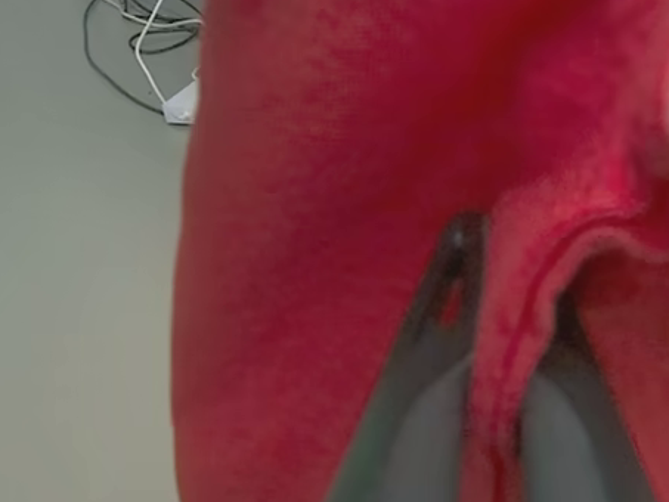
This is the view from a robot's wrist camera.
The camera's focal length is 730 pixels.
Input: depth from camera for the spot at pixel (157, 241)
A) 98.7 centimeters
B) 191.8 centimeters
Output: A) 98.7 centimeters
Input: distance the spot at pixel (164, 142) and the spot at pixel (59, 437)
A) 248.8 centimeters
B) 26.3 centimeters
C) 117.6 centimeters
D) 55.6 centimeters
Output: D) 55.6 centimeters
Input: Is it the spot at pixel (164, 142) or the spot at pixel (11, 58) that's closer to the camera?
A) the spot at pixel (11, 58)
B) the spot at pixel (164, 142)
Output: B) the spot at pixel (164, 142)
